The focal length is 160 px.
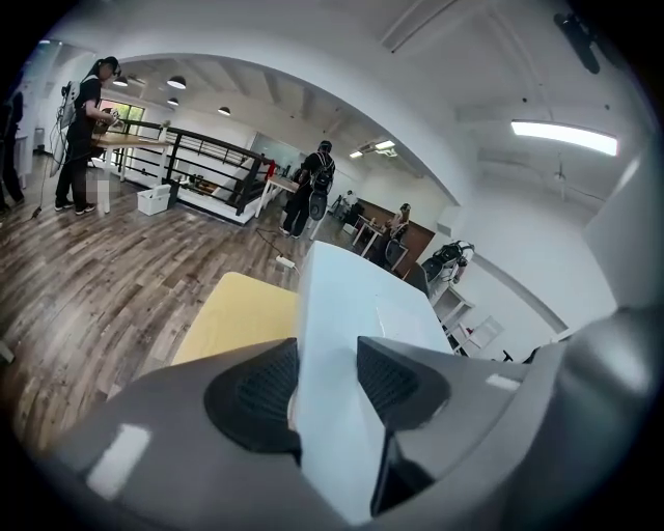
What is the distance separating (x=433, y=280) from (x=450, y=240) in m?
1.313

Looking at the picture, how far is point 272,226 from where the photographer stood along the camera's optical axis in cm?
264.2

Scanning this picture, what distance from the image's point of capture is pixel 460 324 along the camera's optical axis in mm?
1936

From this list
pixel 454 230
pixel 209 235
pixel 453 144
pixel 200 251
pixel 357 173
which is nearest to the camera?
pixel 200 251

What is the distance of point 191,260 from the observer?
3.572ft

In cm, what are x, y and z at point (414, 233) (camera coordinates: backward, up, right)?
(-406.9, 84.5, 238.3)

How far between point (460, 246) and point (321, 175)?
7.887 ft

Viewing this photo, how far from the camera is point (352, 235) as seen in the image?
578.7 cm

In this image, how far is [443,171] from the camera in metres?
2.192

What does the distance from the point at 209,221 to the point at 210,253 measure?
2.501ft

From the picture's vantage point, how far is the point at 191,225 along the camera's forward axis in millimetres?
1456

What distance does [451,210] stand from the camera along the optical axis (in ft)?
9.184

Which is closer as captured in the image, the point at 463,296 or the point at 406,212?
the point at 463,296

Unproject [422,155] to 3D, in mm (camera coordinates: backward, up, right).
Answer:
(-2011, 1758, 1497)

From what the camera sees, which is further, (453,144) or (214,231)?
(453,144)

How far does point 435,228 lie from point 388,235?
1.344m

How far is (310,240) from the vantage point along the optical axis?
3.040 metres
